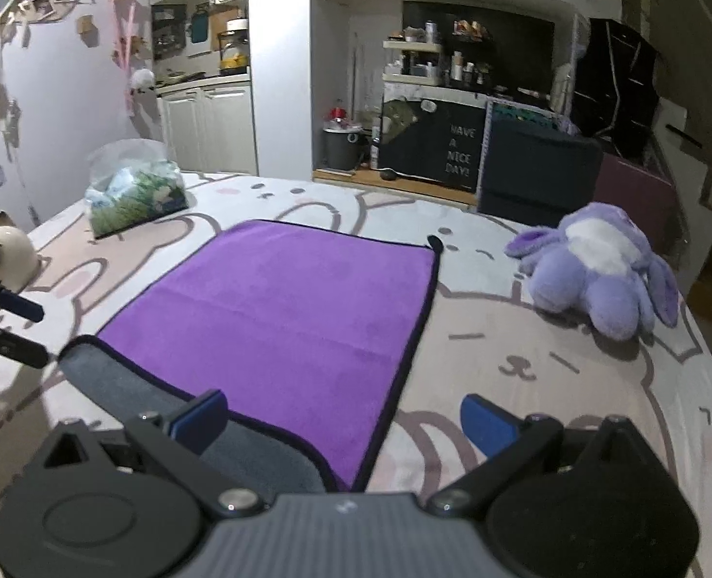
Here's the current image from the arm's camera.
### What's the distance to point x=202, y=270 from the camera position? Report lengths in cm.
39.3

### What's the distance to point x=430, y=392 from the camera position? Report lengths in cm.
27.2

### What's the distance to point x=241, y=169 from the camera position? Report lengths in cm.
245.4

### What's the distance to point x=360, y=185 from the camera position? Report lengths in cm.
214.9

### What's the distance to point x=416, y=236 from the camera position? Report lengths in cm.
47.6

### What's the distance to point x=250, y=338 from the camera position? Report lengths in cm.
30.8

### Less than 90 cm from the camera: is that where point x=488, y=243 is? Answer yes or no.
yes

